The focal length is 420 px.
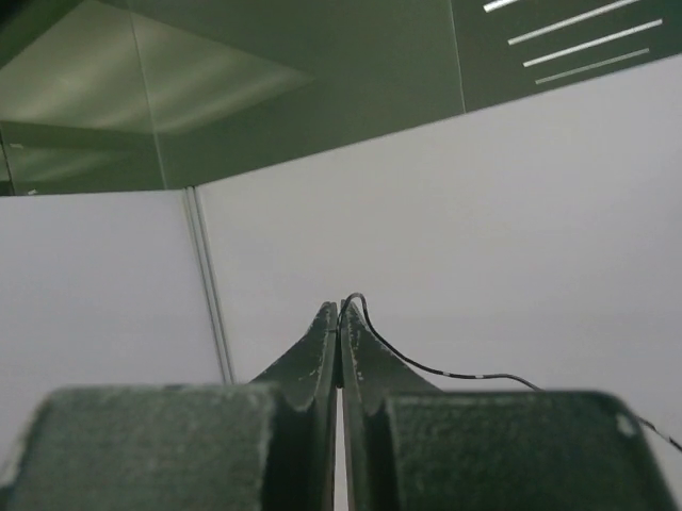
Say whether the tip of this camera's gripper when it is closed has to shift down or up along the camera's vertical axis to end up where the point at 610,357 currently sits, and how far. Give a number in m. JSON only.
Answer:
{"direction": "down", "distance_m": 0.130}

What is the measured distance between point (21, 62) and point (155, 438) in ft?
9.202

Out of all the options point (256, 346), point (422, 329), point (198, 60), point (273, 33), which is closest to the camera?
point (422, 329)

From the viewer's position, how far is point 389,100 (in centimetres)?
121.3

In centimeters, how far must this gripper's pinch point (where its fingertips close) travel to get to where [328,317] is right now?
2.3

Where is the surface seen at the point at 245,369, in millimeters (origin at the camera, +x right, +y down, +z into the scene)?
(-250, 281, 1073)

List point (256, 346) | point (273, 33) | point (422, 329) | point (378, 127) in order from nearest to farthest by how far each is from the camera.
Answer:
point (422, 329) < point (256, 346) < point (378, 127) < point (273, 33)

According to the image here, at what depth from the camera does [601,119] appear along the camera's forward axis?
22.64 inches

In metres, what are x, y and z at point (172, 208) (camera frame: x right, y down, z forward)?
(-0.405, -0.127, 0.986)

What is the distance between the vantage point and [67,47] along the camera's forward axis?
1.901 m

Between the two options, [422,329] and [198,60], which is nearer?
[422,329]

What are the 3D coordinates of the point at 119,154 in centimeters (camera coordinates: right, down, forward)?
(-106.9, -51.2, 198.3)

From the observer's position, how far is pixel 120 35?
5.682 feet

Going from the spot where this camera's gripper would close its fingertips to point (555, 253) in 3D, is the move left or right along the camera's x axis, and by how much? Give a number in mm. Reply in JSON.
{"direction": "right", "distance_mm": 333}

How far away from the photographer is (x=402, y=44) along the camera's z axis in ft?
3.802

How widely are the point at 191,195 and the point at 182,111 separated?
0.853 meters

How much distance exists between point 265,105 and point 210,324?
0.798 metres

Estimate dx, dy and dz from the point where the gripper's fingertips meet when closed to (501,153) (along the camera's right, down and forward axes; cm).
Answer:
(25.2, -18.7, 50.3)

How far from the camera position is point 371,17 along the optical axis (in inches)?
46.80

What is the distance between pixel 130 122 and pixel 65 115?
0.483 meters

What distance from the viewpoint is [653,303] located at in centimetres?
59.0

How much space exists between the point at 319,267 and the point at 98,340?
48.7 cm

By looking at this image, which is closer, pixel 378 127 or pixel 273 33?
pixel 378 127

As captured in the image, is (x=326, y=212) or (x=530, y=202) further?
(x=326, y=212)

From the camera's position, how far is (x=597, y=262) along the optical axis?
0.616 meters

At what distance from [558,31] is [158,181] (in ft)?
5.360

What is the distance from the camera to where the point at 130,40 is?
5.629ft
